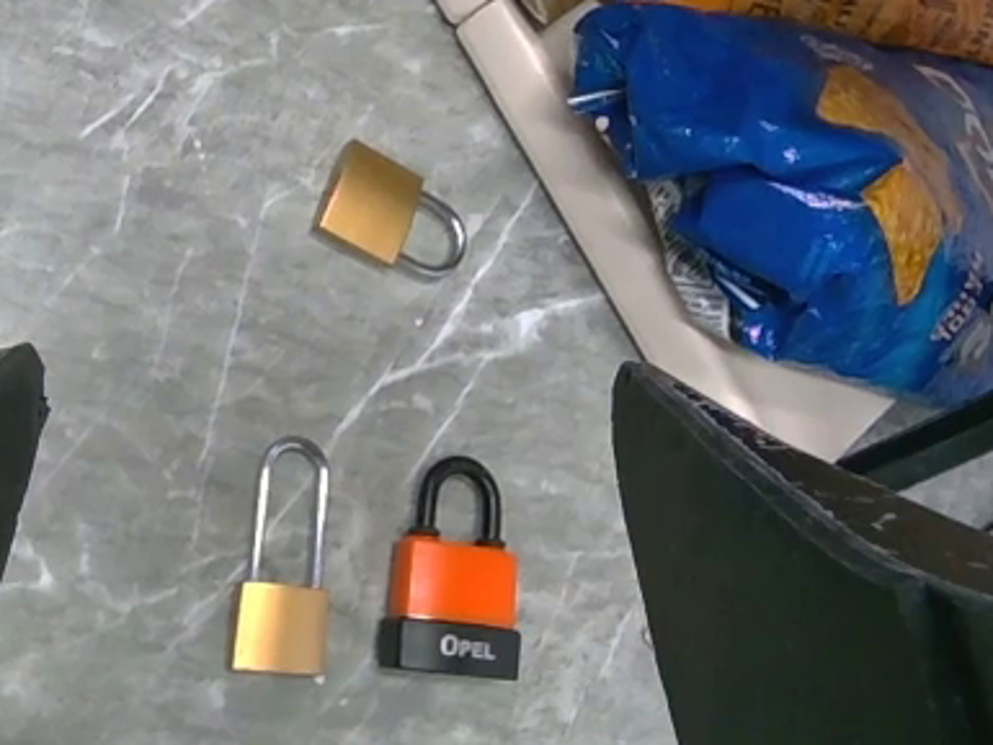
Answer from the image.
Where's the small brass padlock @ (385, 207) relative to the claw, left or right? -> right
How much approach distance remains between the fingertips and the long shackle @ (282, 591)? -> 3.9 centimetres
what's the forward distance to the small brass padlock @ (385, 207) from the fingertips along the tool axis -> 16.2 centimetres
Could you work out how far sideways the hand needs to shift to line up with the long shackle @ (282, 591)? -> left by 2.1 centimetres
